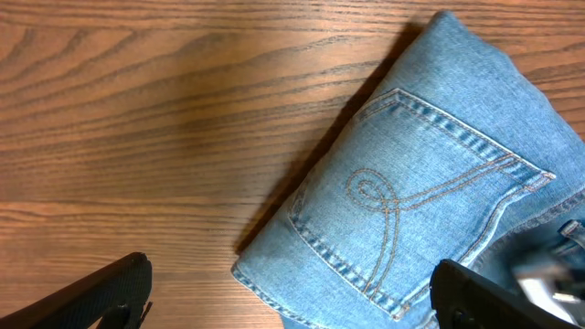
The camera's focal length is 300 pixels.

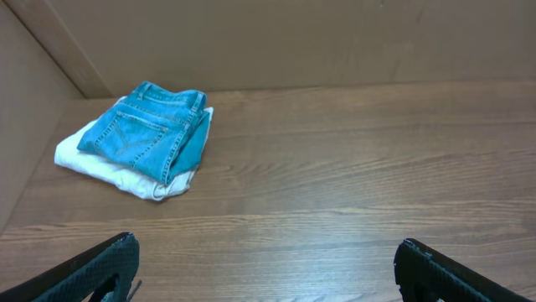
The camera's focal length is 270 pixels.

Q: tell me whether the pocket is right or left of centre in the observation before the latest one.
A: Right.
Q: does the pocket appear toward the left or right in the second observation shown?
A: Left.
